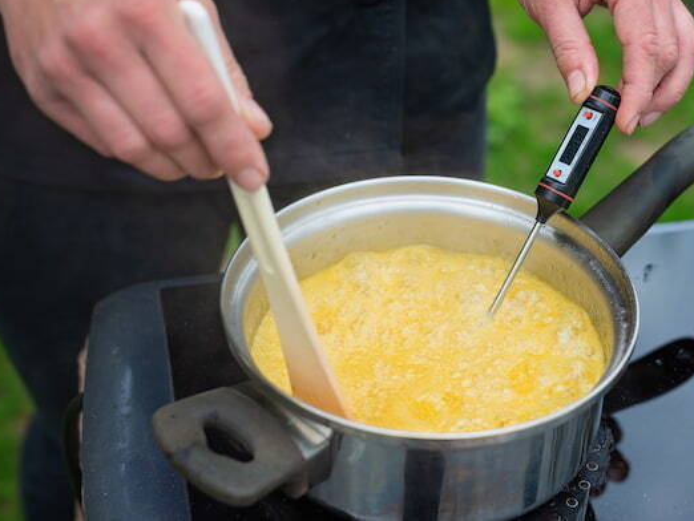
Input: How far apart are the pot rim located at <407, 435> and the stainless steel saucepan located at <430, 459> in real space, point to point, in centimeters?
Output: 2.6
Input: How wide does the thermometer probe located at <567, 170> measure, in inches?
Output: 0.8
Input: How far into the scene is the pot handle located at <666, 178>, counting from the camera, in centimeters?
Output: 86.6
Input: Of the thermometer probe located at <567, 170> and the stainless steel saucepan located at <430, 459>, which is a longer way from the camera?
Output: thermometer probe
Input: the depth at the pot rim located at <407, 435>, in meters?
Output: 0.671
